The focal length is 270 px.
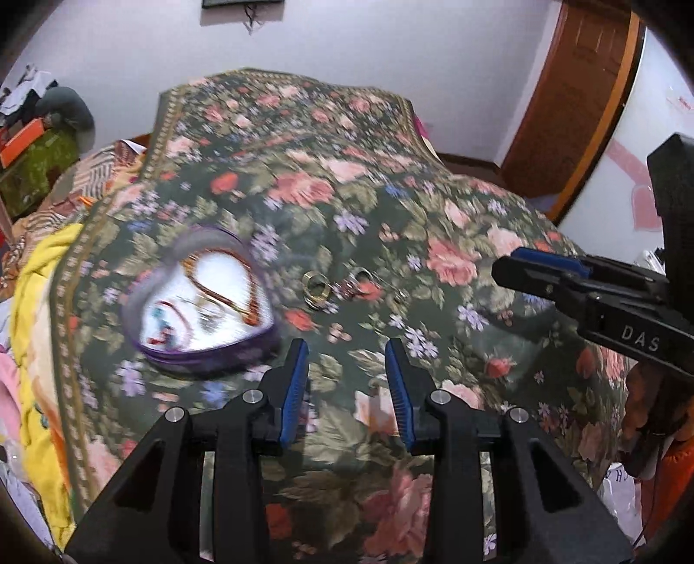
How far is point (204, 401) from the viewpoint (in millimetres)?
129

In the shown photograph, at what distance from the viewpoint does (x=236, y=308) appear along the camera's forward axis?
14.8 cm

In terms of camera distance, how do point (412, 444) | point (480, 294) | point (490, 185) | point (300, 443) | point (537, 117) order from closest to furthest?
point (412, 444), point (300, 443), point (480, 294), point (490, 185), point (537, 117)

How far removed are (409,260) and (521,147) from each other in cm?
216.7

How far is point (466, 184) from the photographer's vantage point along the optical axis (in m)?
0.336

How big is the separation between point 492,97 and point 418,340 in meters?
2.150

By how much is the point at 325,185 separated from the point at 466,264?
15.9 cm

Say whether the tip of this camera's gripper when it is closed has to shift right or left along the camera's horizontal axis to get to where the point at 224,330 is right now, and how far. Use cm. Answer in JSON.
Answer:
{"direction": "left", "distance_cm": 6.9}

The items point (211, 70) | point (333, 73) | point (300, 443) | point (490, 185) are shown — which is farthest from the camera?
point (333, 73)

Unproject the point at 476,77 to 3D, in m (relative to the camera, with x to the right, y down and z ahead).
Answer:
(0.890, -1.400, 1.286)

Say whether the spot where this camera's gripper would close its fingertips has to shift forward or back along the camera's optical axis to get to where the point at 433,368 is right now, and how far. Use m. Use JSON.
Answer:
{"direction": "forward", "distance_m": 0.047}

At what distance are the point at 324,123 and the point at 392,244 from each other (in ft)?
1.549

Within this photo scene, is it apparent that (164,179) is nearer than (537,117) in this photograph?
Yes

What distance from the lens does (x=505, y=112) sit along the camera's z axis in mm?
1560

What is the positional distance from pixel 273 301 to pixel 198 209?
0.121m

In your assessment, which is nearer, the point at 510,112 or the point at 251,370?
the point at 251,370

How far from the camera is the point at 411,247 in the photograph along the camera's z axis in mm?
243

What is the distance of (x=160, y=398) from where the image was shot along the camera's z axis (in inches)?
4.69

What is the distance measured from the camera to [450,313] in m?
0.214

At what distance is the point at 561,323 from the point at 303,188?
266 millimetres

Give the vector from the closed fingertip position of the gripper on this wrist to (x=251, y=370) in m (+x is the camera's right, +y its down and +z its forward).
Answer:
(-0.059, 0.021, 0.020)

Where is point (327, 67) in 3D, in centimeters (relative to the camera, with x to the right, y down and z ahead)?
(-11.0, -114.9, 110.6)

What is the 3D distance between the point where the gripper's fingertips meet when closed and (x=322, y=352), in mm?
43

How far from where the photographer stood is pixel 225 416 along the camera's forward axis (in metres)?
0.066

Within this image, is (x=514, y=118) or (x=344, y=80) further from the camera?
(x=514, y=118)

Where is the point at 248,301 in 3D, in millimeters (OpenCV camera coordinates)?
(-60, 13, 153)

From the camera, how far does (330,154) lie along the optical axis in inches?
12.16
